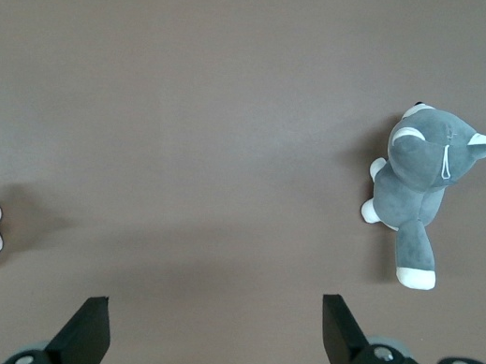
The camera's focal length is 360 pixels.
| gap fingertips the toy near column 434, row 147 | 42.3 centimeters. |
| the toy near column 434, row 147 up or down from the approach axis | Up. |
